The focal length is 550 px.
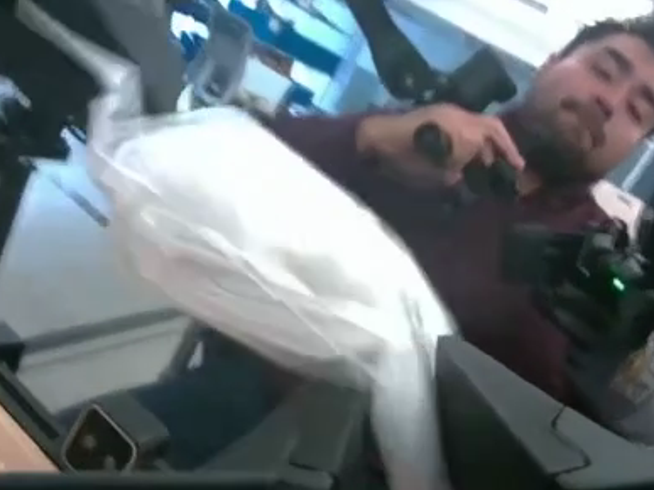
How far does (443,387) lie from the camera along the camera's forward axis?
0.090 meters

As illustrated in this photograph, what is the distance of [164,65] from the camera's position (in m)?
0.124

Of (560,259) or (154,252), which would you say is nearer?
(154,252)

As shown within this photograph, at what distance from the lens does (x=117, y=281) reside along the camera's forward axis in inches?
83.94

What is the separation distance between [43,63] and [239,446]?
91 millimetres

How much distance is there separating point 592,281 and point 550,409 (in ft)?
1.174

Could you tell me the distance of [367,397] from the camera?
8.1 centimetres

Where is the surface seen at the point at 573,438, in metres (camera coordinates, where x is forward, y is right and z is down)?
(0.061, 0.029, 0.023)

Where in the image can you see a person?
(558, 203)

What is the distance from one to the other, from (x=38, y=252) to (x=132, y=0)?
7.292 feet

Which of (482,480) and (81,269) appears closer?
(482,480)

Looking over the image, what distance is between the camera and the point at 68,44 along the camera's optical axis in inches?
4.33

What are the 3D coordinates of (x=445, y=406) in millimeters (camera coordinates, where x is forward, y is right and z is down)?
(89, 20, 27)

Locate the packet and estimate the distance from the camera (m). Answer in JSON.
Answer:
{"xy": [272, 271], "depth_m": 0.092}

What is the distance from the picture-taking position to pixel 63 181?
2.759 meters

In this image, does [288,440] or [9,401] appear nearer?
[288,440]

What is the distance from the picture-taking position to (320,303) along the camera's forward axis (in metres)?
0.091

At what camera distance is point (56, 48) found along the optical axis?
4.37 inches

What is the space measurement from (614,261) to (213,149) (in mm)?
359
